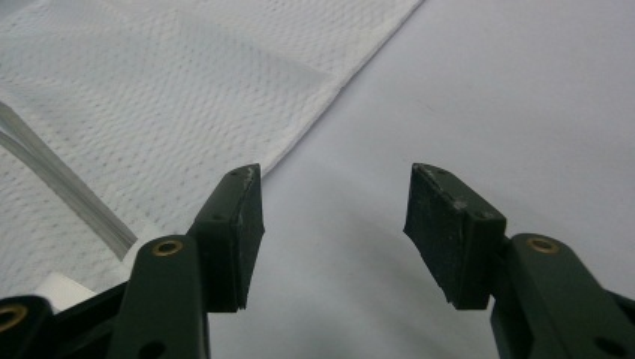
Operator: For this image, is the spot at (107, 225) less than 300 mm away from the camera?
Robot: Yes.
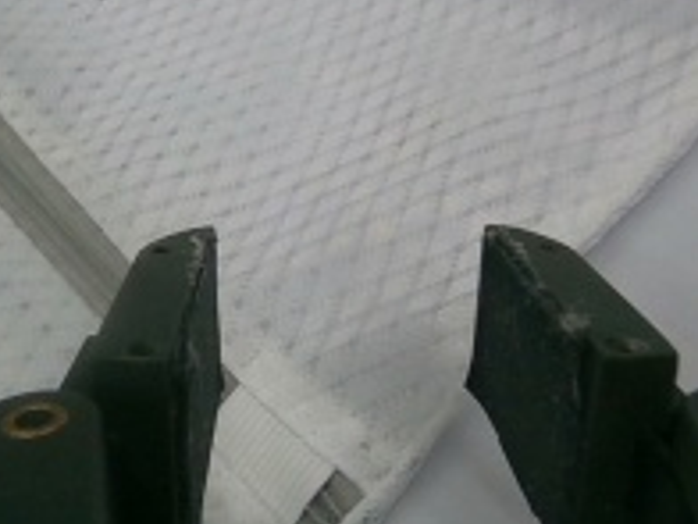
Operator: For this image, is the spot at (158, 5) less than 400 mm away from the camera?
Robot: Yes.
